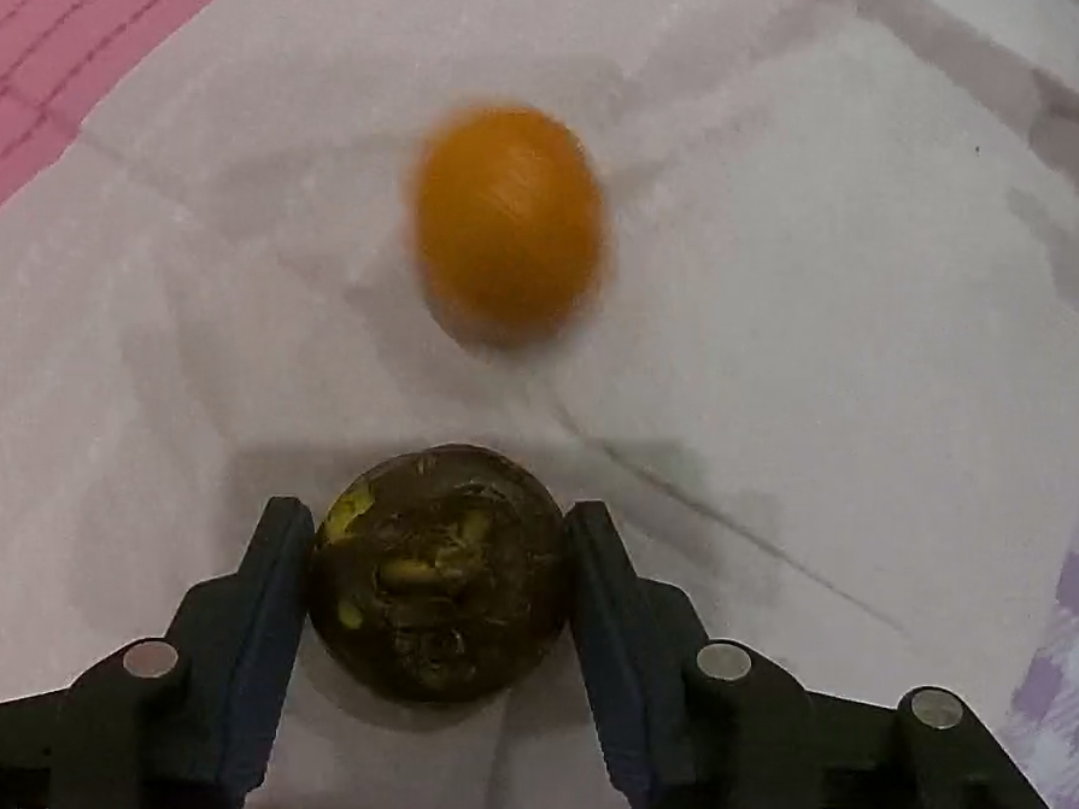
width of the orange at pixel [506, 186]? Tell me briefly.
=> About 0.031 m across.
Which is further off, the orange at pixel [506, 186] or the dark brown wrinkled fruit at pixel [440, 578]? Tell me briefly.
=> The orange.
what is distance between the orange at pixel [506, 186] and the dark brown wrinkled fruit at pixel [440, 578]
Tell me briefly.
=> ~0.060 m
